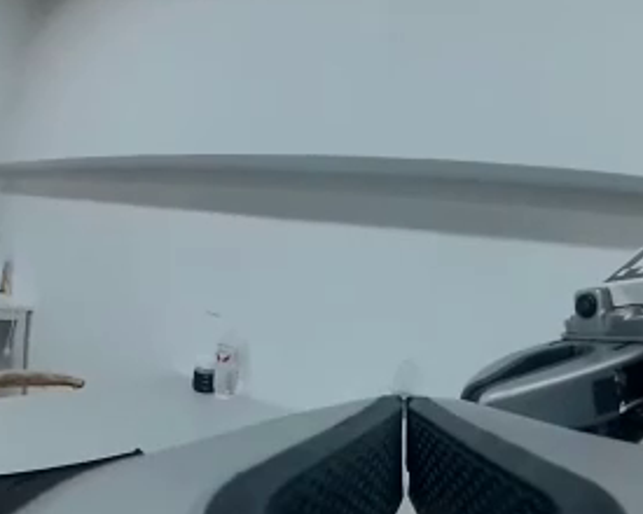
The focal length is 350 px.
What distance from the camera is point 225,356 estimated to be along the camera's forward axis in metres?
1.074

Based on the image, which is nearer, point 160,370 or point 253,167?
point 253,167

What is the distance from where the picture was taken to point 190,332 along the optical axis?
123.0 cm

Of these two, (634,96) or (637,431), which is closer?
(637,431)

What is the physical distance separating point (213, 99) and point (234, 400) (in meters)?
0.950

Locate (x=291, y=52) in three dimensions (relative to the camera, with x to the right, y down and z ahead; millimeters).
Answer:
(-116, -636, 1019)

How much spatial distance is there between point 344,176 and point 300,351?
0.538 m

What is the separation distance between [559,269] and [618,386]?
788mm

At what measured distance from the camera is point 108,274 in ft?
4.724

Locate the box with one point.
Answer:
[12,491]

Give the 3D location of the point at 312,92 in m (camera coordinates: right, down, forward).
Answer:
(-0.039, -0.471, 0.962)

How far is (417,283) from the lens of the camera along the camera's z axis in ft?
3.053

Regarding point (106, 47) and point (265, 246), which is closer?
point (265, 246)

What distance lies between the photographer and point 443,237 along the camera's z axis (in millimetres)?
913

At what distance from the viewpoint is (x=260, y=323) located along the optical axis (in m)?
1.117

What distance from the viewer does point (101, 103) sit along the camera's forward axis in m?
1.397

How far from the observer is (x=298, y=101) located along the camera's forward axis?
975 millimetres

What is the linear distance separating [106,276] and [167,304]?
0.392 metres
